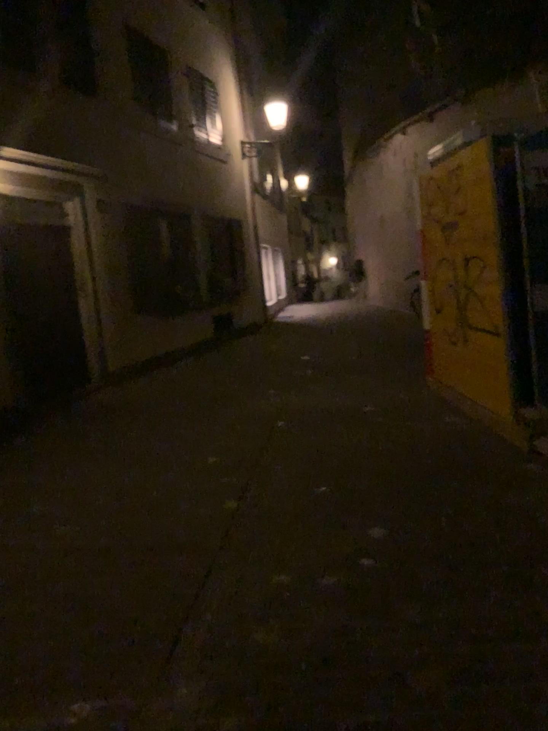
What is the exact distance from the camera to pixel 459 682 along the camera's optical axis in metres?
2.11

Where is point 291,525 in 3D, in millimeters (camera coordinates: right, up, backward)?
(107, -979, -3584)

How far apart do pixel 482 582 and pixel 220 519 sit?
1.65 meters

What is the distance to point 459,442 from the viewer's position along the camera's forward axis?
4652 millimetres

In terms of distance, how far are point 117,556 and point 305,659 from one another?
143cm

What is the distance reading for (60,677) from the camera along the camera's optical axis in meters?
2.41

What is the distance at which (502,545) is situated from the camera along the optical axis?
9.85 feet

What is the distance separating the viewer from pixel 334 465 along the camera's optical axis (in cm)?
456

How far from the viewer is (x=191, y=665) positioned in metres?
2.40

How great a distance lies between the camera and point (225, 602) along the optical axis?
2.82 metres

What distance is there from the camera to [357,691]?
2129 mm

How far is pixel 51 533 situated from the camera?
374cm

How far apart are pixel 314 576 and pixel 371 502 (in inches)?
36.5

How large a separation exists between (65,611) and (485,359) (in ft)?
11.6

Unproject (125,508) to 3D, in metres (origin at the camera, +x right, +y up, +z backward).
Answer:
(-0.97, -1.00, -4.06)

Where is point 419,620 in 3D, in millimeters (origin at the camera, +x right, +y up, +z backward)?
(597, -1066, -2500)

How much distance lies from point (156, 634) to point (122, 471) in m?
2.31
